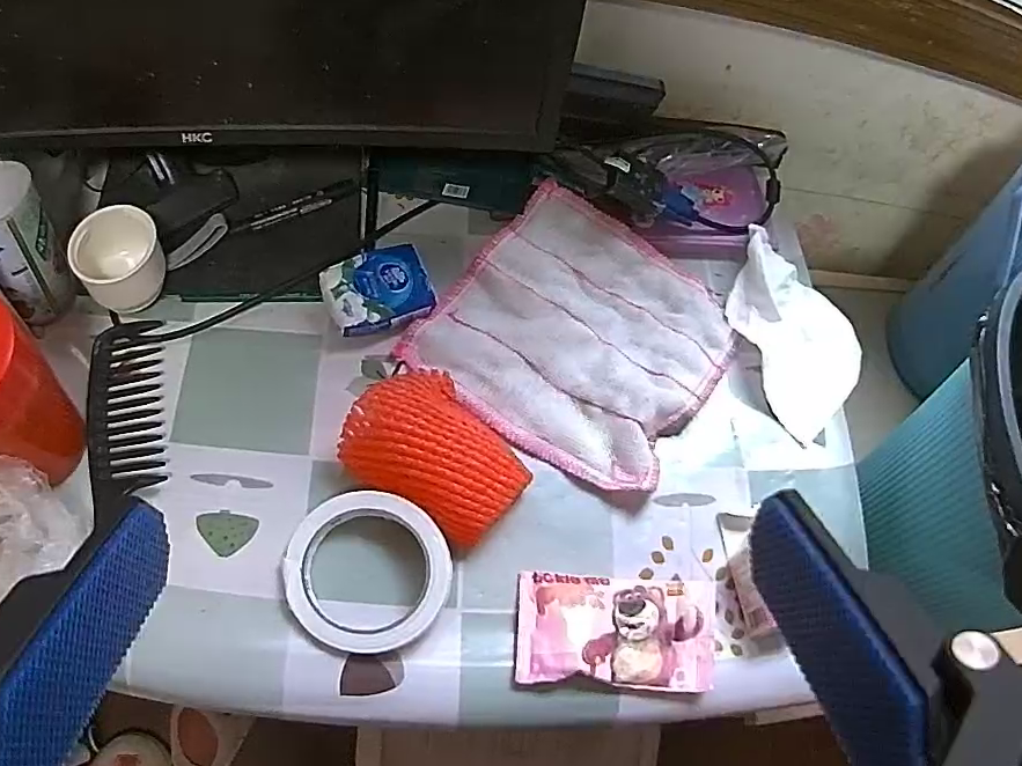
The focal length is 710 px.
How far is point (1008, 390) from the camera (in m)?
0.326
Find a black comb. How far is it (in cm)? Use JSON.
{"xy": [130, 353], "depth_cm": 49.3}
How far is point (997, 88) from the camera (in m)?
0.527
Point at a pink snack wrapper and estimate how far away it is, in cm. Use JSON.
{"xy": [638, 635], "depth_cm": 40.1}
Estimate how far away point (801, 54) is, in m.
0.553
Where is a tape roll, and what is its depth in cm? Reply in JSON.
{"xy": [355, 505], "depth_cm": 43.1}
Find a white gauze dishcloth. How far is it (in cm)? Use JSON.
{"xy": [567, 332], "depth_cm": 52.7}
